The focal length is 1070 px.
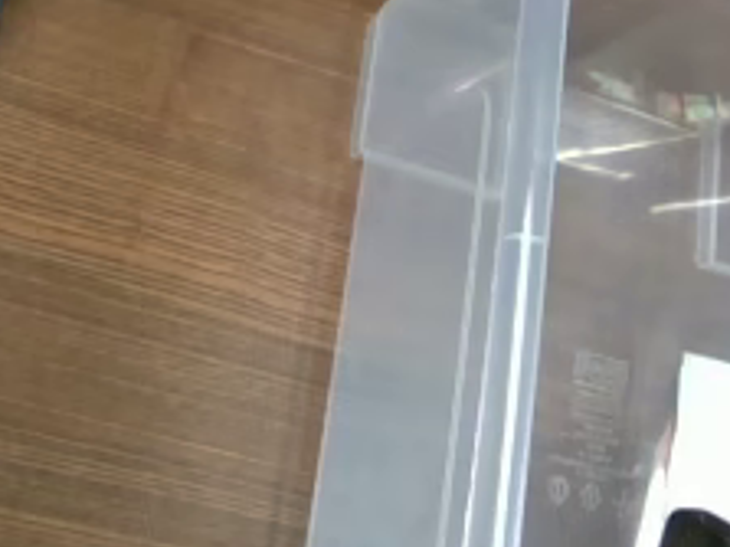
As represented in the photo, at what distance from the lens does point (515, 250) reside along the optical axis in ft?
0.932

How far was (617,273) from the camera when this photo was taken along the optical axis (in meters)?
0.468

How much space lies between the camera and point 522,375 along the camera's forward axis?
10.90 inches

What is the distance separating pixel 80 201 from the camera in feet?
1.195

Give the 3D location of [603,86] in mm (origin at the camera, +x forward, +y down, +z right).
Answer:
(479, -81, 99)

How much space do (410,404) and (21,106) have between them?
167mm

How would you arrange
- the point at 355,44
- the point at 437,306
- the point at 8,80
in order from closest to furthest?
the point at 437,306, the point at 8,80, the point at 355,44

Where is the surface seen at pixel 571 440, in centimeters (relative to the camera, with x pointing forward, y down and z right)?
(44.3, 6.4, 7.6)

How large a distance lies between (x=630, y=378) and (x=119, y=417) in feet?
0.699

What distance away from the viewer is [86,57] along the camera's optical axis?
37.3 centimetres

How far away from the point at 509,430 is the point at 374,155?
0.153m

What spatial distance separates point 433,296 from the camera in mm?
333

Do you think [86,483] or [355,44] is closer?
[86,483]

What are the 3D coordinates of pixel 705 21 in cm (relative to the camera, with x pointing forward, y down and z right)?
(43.4, -9.7, 12.7)

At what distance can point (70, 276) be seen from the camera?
14.10 inches

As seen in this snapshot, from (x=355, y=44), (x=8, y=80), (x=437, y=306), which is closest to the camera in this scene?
(x=437, y=306)

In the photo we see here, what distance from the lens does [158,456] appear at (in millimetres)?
365

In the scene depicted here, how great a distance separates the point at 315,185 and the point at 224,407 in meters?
0.093

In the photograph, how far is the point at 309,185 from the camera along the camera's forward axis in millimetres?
410

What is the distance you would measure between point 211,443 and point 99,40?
0.151 metres

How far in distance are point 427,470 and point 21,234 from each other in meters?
0.155

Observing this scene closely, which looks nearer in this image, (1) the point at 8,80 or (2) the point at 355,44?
(1) the point at 8,80
